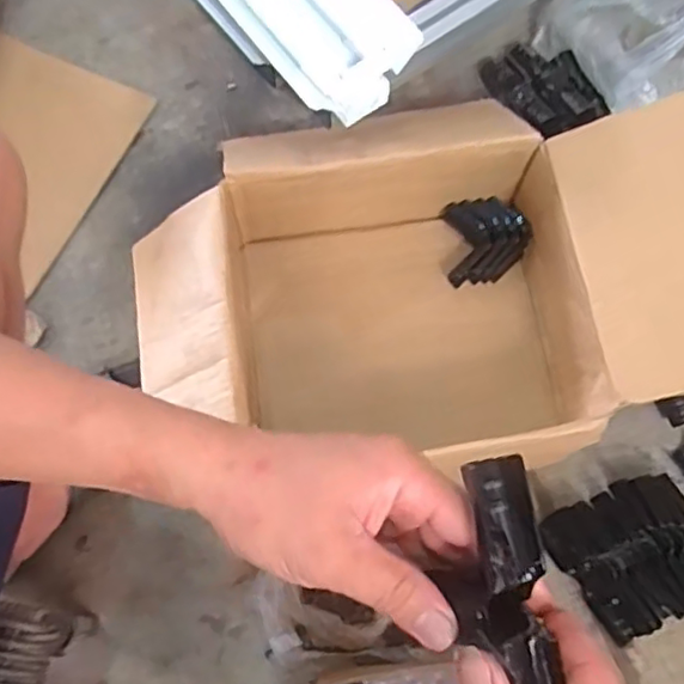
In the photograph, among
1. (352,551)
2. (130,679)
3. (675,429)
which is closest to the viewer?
(352,551)

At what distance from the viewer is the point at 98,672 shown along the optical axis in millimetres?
657

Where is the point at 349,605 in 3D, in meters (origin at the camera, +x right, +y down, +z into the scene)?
(0.006, 0.248, 0.671)

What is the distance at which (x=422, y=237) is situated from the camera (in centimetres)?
81.4

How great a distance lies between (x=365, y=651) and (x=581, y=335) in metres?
0.36

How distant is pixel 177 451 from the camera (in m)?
0.30

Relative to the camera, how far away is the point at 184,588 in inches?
27.13

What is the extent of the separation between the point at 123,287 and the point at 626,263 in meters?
0.51

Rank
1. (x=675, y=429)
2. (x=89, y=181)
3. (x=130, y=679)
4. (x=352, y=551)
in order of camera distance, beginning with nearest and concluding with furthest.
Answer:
(x=352, y=551) → (x=130, y=679) → (x=675, y=429) → (x=89, y=181)

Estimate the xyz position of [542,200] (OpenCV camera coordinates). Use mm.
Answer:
(203, -144, 762)

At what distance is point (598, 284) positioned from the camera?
0.67 metres

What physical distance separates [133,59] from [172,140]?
140mm

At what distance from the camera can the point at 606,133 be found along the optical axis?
694mm

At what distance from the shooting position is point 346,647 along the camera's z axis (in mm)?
652

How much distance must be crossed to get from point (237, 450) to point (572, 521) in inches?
19.75

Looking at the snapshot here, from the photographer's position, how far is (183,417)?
0.32 meters

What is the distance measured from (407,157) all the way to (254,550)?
50.1 cm

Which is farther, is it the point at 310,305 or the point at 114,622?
the point at 310,305

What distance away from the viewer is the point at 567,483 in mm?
733

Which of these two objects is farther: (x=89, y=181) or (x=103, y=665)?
(x=89, y=181)

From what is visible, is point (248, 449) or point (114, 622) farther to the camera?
point (114, 622)

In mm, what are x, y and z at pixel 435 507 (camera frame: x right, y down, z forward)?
(40, 71, 311)

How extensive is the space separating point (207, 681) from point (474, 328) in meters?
0.44
